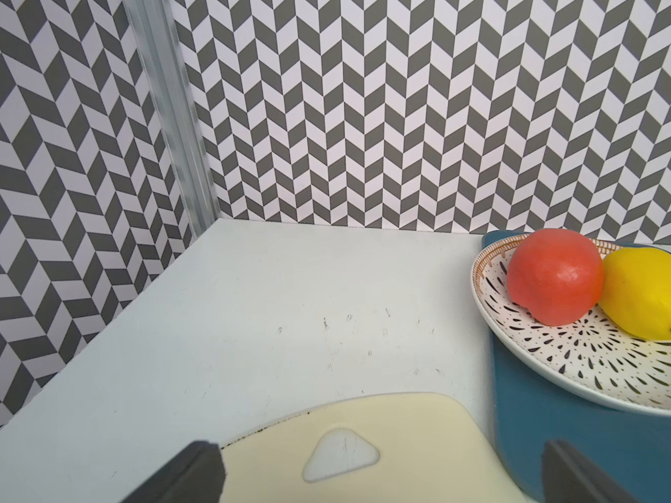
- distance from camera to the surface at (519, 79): 38 centimeters
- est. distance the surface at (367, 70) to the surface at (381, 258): 21 centimeters
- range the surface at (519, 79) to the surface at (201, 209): 45 centimeters
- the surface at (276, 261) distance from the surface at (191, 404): 18 centimeters
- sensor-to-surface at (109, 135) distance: 37 centimeters
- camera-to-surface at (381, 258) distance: 42 centimeters
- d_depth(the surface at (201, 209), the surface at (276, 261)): 11 centimeters
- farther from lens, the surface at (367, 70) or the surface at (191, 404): The surface at (367, 70)
